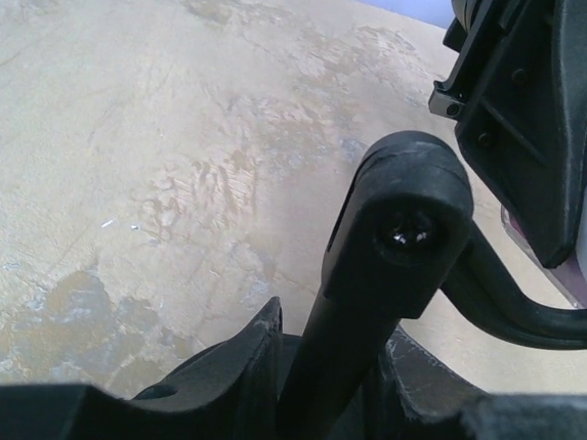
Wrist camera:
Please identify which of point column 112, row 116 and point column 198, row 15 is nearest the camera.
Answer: point column 112, row 116
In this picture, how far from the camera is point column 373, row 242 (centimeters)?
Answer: 6.5
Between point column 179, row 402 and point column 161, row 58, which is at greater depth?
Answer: point column 161, row 58
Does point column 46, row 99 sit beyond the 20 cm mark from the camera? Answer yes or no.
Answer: yes
